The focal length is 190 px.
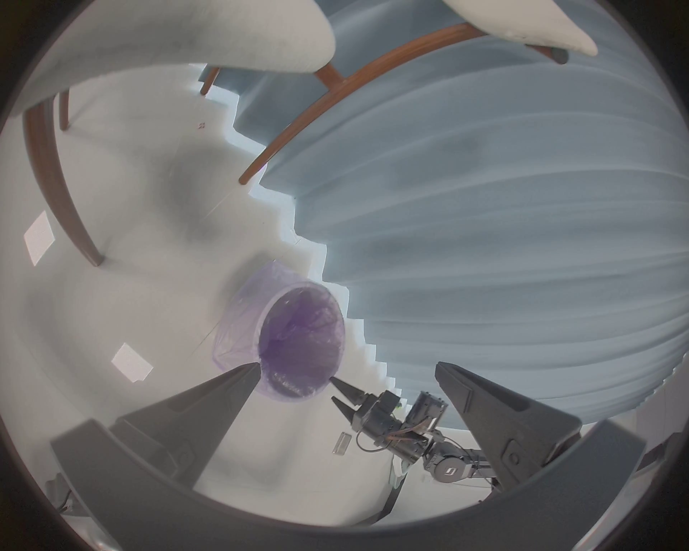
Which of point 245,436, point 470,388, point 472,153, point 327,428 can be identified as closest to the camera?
point 470,388

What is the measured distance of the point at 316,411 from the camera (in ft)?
2.104

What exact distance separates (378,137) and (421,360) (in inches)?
35.05

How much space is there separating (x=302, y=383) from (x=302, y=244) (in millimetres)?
467

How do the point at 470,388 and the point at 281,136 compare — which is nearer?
the point at 470,388

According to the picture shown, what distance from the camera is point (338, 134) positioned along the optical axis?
346mm

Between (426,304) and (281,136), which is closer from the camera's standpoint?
(281,136)

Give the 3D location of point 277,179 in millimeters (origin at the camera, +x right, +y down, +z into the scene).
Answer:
(-189, -274, 477)

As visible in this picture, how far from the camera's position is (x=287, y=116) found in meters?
0.404

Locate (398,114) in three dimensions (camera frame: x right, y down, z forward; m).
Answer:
(0.108, -0.324, 0.294)

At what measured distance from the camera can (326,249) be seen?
74.7 cm

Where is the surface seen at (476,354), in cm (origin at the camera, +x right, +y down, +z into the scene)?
(54.3, 32.6, 63.2)

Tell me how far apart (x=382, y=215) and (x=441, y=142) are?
0.225 metres

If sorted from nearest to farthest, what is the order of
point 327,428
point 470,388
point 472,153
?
point 470,388 → point 472,153 → point 327,428

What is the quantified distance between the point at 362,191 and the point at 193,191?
43.5 centimetres

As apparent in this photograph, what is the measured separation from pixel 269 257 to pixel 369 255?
0.313m

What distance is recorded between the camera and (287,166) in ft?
1.411

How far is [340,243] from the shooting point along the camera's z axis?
62.2 cm

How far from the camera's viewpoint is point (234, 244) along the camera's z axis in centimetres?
46.1

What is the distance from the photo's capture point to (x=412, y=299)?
2.072 feet

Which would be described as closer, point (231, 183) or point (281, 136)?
point (281, 136)

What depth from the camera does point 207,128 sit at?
0.377 m

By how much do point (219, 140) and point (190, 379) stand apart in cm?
66.7
